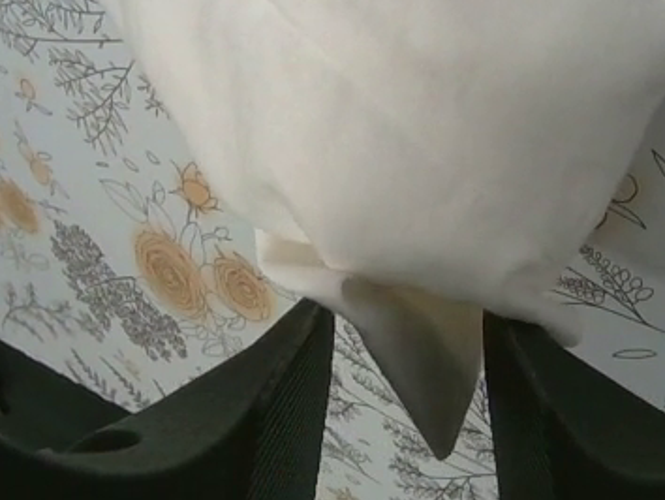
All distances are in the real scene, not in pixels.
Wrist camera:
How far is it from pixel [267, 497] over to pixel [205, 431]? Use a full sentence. The distance from pixel [267, 497] to pixel [205, 431] is 1.3 cm.
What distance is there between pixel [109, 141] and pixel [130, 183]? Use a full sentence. In the real scene, pixel [109, 141] and pixel [130, 183] are separated by 1.6 cm, point to point.
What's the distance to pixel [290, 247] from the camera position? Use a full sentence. The depth of pixel [290, 247] is 15.0 cm.
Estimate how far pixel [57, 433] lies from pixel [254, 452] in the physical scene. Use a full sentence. Measured point to point, pixel [254, 452] and pixel [57, 433] are 46.3 cm apart.
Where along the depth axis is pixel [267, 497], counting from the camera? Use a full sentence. Measured from the camera, pixel [267, 497] is 8.7 cm away.
